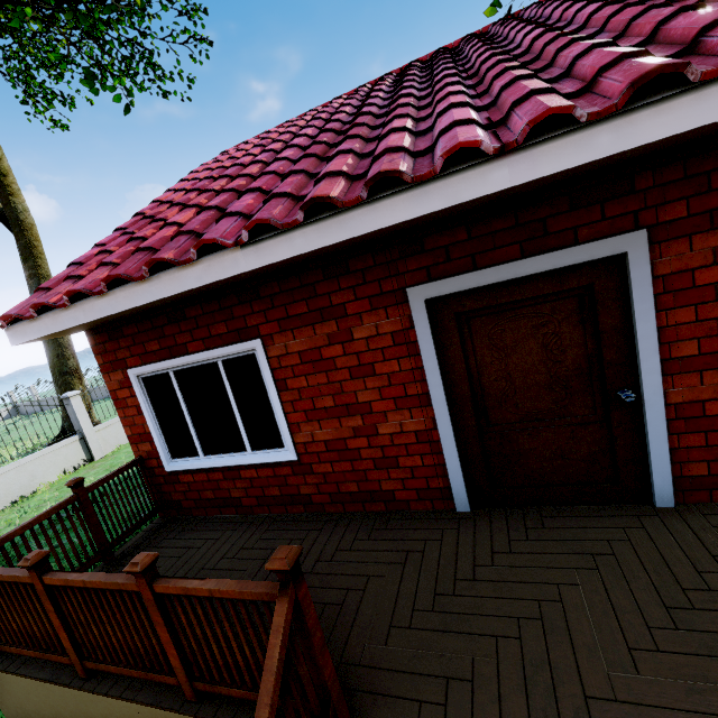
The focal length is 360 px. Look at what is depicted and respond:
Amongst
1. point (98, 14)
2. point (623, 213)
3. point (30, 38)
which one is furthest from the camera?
point (30, 38)

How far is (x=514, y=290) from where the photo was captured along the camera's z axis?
9.69 ft

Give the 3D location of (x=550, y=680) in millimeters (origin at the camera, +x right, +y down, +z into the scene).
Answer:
(1064, 1788, 1997)

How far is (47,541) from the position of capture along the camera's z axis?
12.3 ft

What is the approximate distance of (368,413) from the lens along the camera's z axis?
362cm

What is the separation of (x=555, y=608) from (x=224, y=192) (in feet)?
16.0

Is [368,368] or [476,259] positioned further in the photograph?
[368,368]

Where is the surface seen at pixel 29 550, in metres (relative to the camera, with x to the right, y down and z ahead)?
(-3.29, 1.91, 3.59)

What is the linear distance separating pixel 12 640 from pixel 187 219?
4.23m

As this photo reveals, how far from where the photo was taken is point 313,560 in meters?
3.40

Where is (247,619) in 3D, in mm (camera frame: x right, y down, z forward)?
(-631, 1474, 2029)

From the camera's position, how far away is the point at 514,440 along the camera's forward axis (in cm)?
329

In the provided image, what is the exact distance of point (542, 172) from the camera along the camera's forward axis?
2.15 metres

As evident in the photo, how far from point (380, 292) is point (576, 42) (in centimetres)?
249

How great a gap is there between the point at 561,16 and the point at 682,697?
617 centimetres

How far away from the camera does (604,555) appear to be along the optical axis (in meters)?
2.67

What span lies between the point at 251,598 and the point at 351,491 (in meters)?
2.06

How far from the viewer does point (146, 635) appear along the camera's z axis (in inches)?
94.8

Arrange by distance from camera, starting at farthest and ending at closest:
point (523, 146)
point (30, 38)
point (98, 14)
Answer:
point (30, 38) > point (98, 14) > point (523, 146)

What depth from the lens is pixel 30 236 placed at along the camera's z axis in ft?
50.7

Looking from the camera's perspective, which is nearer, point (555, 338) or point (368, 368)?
point (555, 338)

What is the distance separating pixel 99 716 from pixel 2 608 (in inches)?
47.2

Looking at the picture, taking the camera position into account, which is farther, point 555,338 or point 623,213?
point 555,338
